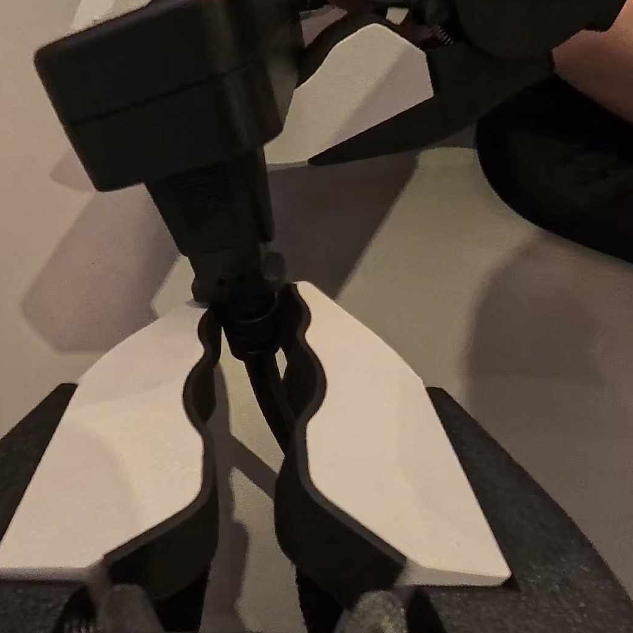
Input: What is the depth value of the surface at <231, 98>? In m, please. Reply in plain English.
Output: Measured from the camera, the surface at <231, 98> is 0.08 metres away.
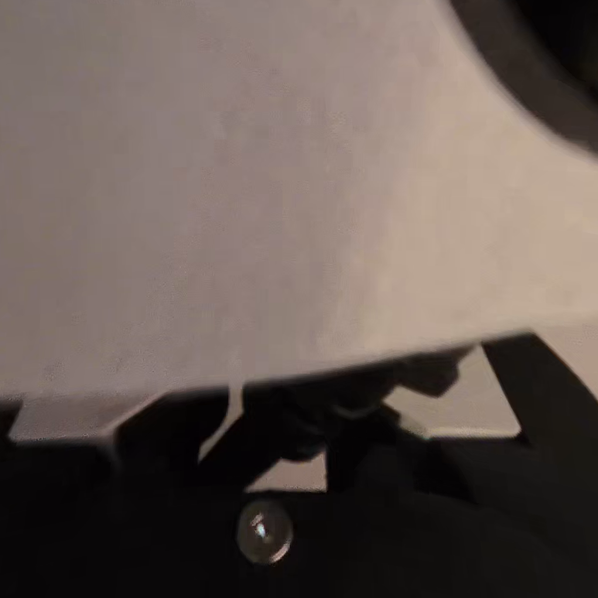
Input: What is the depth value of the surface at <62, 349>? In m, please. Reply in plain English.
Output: Measured from the camera, the surface at <62, 349> is 0.02 metres away.
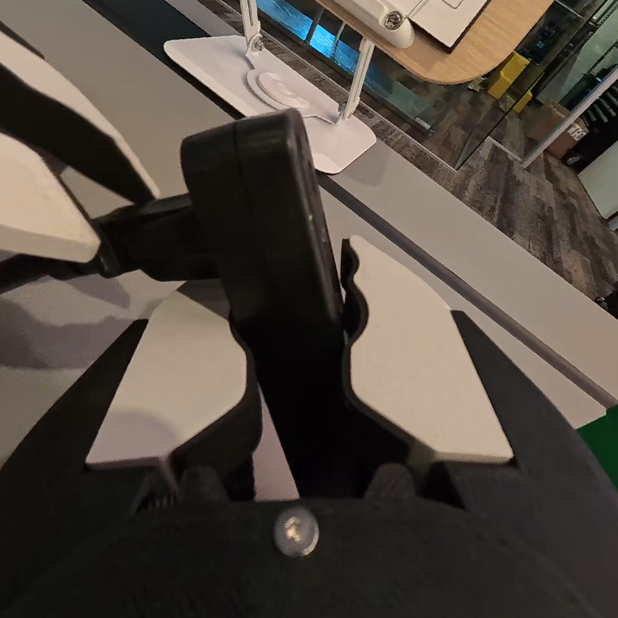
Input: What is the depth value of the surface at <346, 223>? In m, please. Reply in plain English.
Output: Measured from the camera, the surface at <346, 223> is 0.33 metres away.
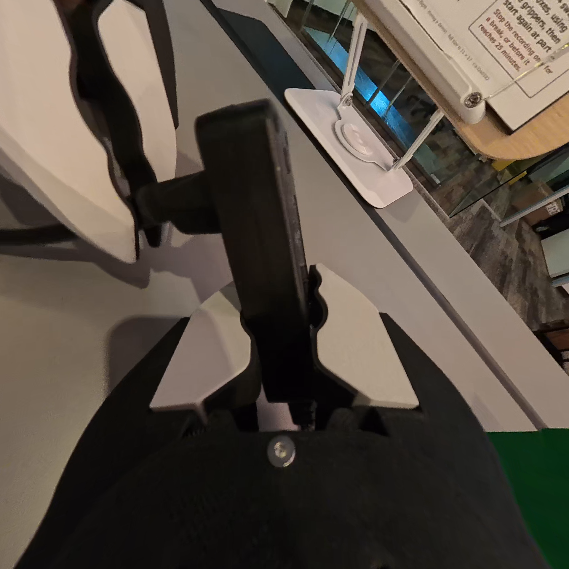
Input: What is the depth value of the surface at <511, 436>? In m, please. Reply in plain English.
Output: Measured from the camera, the surface at <511, 436> is 0.22 metres away.
